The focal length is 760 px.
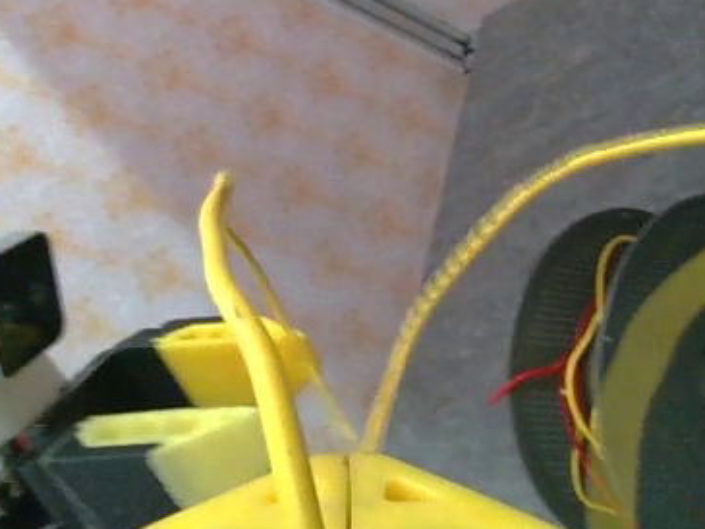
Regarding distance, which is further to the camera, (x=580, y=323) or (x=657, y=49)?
(x=657, y=49)

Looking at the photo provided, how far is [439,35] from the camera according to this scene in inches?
38.22

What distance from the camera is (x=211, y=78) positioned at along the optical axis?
33.48 inches

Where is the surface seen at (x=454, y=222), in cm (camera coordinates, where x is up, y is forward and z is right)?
(4.8, 85.6, 11.6)

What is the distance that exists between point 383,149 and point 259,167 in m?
0.17

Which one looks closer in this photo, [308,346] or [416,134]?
[308,346]

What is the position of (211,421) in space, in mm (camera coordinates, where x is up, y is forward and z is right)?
(-46, 227, -42)

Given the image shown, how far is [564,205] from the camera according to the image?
702 millimetres

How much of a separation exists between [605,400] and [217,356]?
0.593 feet

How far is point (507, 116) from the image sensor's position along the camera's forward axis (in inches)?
32.49

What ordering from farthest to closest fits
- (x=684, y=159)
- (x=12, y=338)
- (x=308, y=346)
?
1. (x=684, y=159)
2. (x=308, y=346)
3. (x=12, y=338)

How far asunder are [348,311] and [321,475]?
2.760 ft

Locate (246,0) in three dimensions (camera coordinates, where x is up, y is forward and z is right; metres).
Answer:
(0.312, 0.872, -0.126)

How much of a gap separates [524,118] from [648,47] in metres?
0.16

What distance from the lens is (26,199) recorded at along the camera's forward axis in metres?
0.76

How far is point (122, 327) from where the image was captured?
80.0 centimetres

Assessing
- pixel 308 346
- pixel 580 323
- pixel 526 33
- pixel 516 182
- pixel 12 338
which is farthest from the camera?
pixel 526 33

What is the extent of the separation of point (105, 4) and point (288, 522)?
828 mm

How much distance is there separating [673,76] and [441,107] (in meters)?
0.41

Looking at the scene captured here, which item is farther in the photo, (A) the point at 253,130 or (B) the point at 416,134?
(B) the point at 416,134

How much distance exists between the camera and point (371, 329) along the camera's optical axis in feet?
3.08

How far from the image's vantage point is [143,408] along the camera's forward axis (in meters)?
0.30

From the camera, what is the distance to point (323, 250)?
91.2 centimetres
